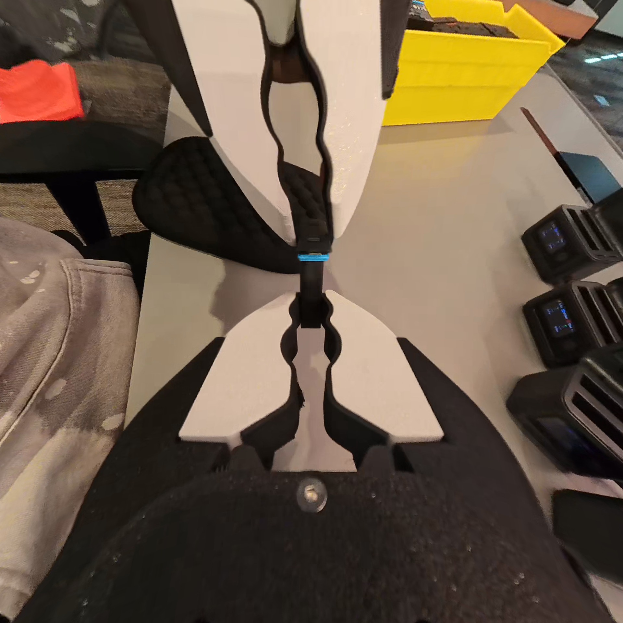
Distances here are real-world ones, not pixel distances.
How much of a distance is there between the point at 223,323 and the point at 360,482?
17.9 centimetres

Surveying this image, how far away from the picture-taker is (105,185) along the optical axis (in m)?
1.025

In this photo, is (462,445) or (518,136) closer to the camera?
(462,445)

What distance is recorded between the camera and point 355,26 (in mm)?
87

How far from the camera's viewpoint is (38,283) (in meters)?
0.184

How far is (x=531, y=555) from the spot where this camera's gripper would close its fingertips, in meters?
0.117

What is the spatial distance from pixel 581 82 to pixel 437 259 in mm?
4067

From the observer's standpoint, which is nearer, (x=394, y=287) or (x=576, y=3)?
(x=394, y=287)

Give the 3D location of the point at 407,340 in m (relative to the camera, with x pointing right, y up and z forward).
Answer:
(0.034, -0.010, 0.094)

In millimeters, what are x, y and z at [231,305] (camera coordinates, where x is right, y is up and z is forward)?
(-66, 5, 217)

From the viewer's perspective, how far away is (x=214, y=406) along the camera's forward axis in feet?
0.231

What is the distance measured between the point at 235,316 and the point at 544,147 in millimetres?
579

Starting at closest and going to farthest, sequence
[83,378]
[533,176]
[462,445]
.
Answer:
1. [462,445]
2. [83,378]
3. [533,176]

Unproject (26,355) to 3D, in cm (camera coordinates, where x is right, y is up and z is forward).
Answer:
(-16.1, -2.5, 14.8)

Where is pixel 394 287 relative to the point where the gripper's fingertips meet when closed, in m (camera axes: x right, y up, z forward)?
(0.082, 0.016, 0.115)

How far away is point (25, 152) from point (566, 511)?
2.041 feet

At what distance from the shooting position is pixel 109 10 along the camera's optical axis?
3.680 ft

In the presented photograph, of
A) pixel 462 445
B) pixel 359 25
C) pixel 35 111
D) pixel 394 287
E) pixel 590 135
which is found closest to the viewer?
pixel 462 445

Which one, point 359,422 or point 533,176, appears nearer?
point 359,422

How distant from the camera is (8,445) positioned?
0.139m

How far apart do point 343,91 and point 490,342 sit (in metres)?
0.252

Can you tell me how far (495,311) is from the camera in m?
0.272

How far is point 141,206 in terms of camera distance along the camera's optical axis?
0.725 feet

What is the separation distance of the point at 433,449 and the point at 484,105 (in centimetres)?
54.4

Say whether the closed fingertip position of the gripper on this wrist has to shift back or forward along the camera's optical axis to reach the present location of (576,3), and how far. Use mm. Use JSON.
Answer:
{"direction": "forward", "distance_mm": 378}

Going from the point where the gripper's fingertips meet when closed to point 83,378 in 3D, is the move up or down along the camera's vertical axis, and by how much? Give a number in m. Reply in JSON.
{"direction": "down", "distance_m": 0.056}

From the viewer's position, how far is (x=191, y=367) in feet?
0.271
